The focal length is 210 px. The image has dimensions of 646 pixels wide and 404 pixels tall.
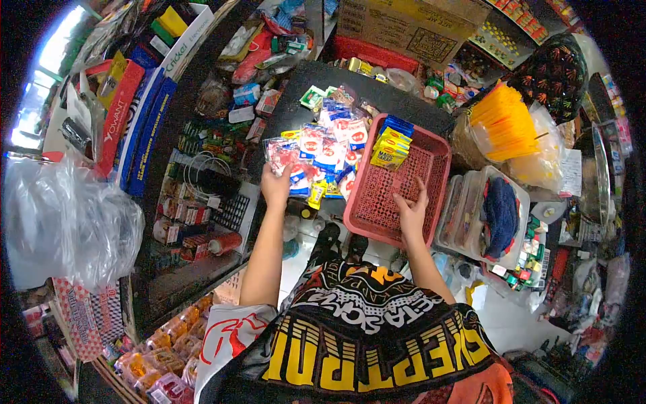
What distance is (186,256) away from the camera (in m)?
0.472

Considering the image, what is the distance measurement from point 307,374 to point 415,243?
300mm

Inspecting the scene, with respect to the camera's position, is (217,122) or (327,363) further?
(217,122)

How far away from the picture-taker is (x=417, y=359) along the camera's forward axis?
0.140 meters

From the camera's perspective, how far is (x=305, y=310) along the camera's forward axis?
0.664 ft

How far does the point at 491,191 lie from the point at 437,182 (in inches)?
6.79

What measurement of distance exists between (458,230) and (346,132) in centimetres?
32.8

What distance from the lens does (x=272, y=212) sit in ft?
1.251

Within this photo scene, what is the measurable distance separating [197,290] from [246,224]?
290 millimetres

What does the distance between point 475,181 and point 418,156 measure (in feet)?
0.623

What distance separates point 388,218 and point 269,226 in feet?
0.951

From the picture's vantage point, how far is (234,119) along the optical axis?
0.572 metres

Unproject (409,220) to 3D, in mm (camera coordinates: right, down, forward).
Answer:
(164, 29, 367)

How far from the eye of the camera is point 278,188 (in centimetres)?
40.3

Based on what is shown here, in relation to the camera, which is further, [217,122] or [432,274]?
[217,122]

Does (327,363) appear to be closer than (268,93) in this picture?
Yes

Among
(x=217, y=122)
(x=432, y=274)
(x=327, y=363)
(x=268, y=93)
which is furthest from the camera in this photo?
(x=217, y=122)

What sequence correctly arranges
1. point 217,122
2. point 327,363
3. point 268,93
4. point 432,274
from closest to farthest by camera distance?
point 327,363 < point 432,274 < point 268,93 < point 217,122

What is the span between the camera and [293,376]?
0.132 metres

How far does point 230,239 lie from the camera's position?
1.974 feet

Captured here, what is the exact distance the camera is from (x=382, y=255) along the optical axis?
3.820 ft

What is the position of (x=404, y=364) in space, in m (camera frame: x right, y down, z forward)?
(0.077, 0.150, 0.140)

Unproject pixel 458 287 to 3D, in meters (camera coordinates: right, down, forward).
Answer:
(0.778, 0.472, 0.932)
